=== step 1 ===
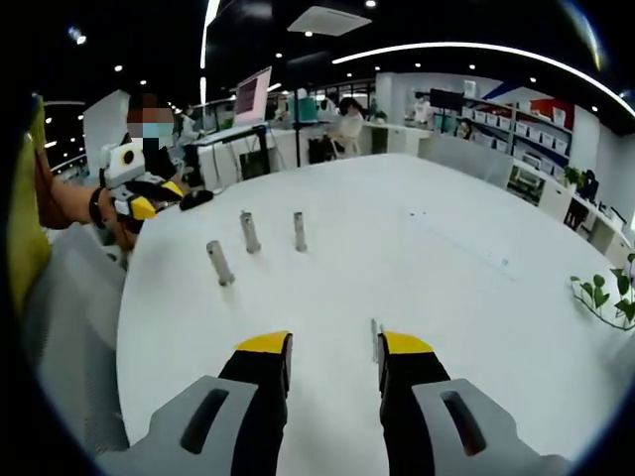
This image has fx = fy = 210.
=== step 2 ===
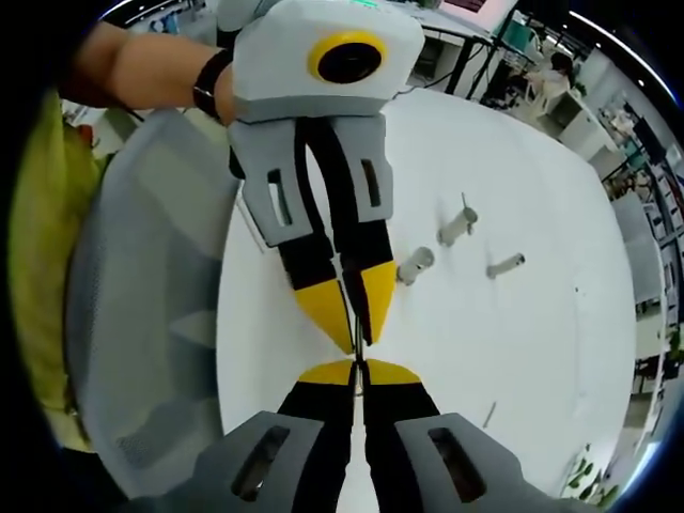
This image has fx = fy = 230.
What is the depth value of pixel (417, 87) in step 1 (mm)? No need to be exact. 4045
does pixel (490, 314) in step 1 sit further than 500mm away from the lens No.
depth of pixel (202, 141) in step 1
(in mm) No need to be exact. 614
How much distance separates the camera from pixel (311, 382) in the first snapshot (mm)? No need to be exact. 161
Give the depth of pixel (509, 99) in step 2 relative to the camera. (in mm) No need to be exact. 1346
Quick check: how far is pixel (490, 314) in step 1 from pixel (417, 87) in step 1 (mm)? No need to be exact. 6032
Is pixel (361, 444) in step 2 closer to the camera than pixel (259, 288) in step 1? Yes.
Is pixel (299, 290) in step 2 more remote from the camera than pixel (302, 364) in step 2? No.
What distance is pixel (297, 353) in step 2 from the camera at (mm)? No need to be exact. 215
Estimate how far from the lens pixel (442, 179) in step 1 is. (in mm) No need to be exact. 655
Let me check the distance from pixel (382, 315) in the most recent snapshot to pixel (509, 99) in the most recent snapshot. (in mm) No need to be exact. 2469
